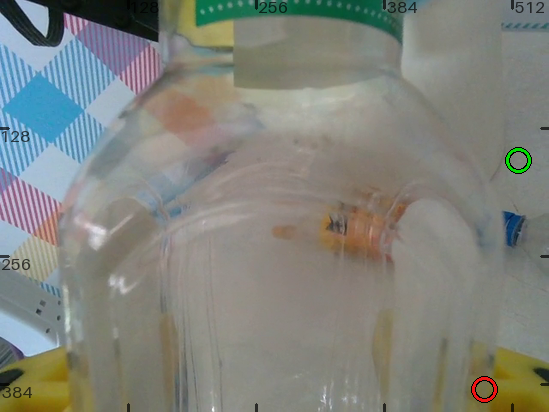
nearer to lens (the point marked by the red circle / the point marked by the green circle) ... the point marked by the red circle
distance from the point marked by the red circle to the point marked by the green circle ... 40.5 cm
